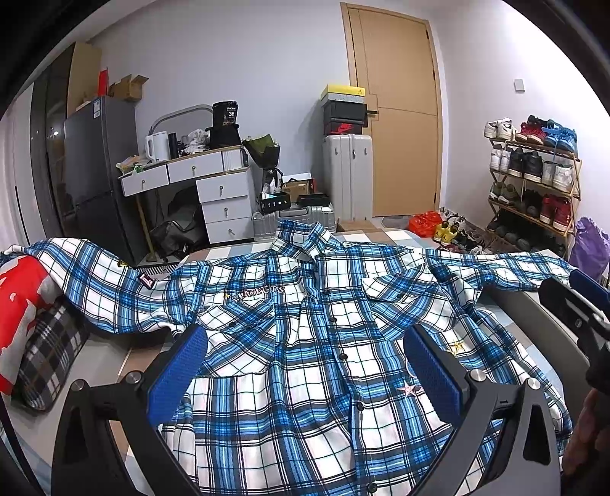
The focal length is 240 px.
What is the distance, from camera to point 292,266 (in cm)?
45.4

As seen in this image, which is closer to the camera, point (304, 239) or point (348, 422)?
point (348, 422)

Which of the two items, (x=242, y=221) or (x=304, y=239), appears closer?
(x=304, y=239)

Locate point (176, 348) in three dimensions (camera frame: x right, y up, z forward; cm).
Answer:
(-5.2, -3.6, 8.1)

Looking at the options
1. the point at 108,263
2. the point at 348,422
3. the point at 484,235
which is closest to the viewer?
the point at 348,422

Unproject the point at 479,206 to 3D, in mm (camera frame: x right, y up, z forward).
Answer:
(1291, 396, 1348)

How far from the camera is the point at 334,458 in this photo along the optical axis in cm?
15.9

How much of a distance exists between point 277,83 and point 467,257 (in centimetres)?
163.1

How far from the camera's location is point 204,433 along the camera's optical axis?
0.181 metres

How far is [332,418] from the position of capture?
193 millimetres

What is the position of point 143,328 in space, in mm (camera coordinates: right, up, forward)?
(-209, -88, 246)

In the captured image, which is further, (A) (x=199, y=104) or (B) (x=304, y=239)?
(A) (x=199, y=104)

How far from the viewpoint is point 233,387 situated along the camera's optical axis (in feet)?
0.800

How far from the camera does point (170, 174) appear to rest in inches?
46.32

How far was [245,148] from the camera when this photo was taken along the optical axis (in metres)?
1.372

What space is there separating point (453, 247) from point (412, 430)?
1314mm

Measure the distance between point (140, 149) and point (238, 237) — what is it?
3.775 feet

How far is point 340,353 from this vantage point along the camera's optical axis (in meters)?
0.274

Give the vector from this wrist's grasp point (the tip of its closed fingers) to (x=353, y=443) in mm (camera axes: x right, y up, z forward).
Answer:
(45, -133, 33)

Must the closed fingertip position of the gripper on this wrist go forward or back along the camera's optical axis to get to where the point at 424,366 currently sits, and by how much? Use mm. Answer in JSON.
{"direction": "back", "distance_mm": 49}

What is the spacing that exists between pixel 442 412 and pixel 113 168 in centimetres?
181.0

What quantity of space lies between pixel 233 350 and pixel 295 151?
1.579 meters

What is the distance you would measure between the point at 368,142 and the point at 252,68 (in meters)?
1.013

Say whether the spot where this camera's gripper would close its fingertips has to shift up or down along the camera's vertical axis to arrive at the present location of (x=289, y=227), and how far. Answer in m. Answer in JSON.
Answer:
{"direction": "up", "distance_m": 0.105}

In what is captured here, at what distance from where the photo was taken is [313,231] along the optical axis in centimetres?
48.8

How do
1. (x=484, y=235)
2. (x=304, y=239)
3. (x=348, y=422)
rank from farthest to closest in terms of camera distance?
(x=484, y=235) → (x=304, y=239) → (x=348, y=422)

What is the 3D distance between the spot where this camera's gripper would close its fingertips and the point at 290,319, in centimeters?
21.3
